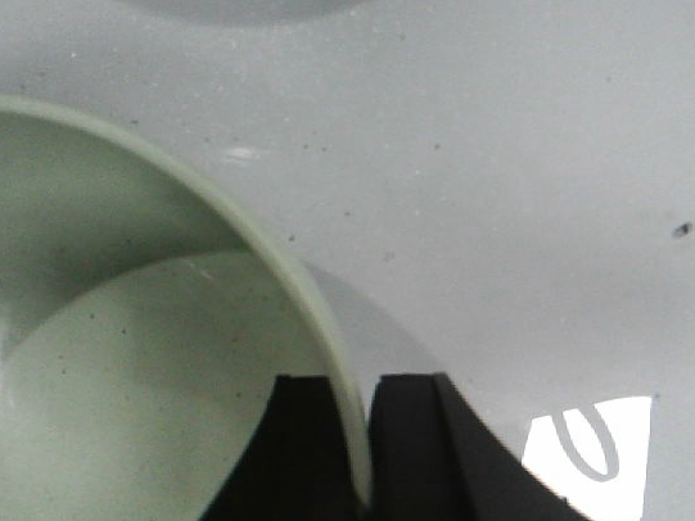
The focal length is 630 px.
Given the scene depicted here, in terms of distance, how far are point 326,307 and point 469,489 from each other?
0.278 ft

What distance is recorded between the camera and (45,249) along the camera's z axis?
15.0 cm

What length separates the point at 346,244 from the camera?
0.538 ft

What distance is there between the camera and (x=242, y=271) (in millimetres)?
155

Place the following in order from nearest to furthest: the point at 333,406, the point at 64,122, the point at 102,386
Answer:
the point at 333,406 < the point at 64,122 < the point at 102,386

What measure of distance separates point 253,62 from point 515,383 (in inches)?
4.17

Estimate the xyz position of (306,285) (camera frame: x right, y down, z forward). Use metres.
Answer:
(-0.010, 0.006, 0.157)

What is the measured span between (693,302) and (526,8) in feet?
0.27

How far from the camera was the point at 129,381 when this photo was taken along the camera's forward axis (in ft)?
0.52

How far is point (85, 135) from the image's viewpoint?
13.4 cm

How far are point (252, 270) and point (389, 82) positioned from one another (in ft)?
0.19

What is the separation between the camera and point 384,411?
0.332ft

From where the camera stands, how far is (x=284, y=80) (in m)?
0.16

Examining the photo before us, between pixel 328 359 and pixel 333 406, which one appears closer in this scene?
pixel 333 406

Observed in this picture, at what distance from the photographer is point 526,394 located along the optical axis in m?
0.16

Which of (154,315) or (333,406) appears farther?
(154,315)

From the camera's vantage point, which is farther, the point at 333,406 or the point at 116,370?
the point at 116,370

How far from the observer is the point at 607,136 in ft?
0.50

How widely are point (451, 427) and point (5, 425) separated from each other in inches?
4.64

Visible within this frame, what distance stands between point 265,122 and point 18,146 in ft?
0.19

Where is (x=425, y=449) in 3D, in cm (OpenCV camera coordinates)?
(1.1, 2.7, 9.2)

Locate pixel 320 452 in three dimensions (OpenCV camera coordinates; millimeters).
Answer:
(-4, 27, 89)

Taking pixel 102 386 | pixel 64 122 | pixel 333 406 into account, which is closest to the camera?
pixel 333 406
